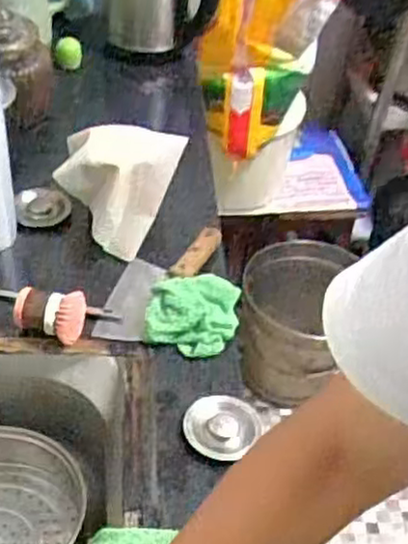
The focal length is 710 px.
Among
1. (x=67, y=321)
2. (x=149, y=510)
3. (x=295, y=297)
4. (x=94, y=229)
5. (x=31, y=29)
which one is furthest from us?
(x=295, y=297)

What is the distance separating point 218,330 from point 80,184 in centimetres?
25.7

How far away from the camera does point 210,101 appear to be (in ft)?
4.697

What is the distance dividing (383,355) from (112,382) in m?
0.518

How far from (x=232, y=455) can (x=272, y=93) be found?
923mm

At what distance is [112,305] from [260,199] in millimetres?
851

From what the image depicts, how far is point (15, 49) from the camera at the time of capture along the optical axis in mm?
1068

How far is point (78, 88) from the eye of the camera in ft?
3.876

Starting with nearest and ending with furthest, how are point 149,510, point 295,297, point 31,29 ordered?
point 149,510 < point 31,29 < point 295,297

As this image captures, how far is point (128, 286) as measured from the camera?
0.890 m

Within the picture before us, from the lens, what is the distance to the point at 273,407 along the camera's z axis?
1702 millimetres

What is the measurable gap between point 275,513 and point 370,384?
12.2cm

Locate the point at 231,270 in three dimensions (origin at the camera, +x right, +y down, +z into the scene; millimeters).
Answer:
(61, 2, 1687)

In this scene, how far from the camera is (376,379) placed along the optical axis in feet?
1.144

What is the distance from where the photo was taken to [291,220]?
1.705 meters

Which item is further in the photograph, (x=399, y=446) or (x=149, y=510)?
(x=149, y=510)

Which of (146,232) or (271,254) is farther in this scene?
(271,254)

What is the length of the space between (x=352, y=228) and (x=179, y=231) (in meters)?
0.413

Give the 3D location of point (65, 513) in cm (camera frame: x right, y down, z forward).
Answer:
(-16.9, 29.5, 83.0)

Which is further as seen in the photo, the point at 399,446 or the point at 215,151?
the point at 215,151

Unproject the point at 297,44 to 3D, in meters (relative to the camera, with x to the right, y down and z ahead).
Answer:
(0.166, -0.410, 1.451)

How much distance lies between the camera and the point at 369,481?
0.428 meters

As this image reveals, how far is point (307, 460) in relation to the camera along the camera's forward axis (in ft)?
1.384
